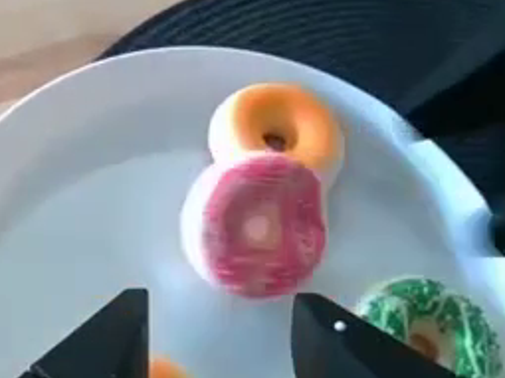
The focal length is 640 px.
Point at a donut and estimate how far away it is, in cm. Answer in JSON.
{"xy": [274, 117], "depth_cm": 23.5}
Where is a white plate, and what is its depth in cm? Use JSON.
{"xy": [48, 230], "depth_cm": 21.9}
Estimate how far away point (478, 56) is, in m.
0.146
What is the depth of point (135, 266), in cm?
21.9
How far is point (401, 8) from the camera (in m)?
0.303
